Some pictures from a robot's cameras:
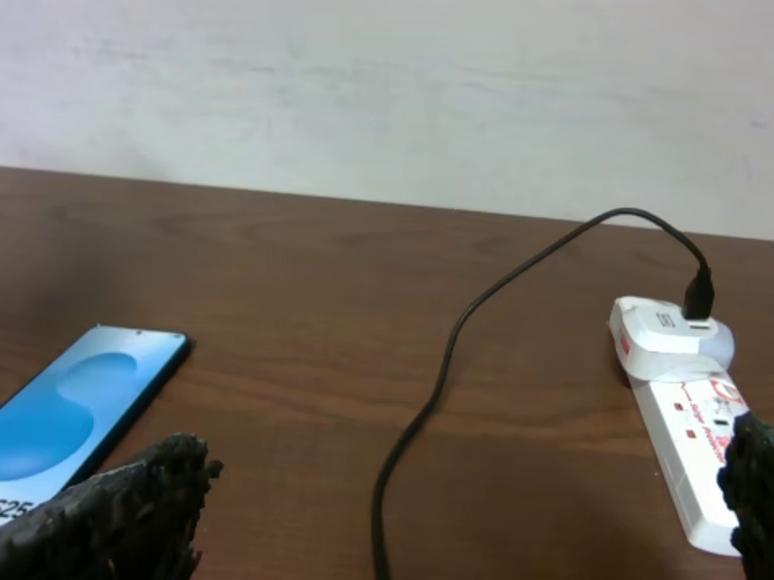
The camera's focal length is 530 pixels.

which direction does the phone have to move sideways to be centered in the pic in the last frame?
right
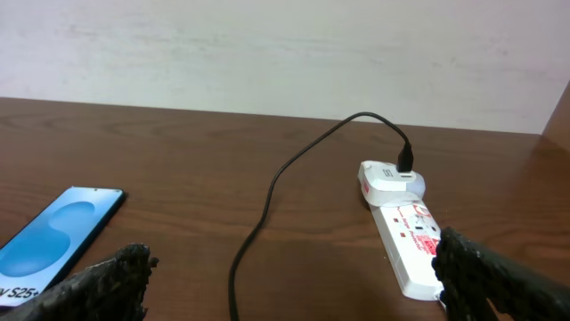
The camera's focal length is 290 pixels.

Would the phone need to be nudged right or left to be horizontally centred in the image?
right
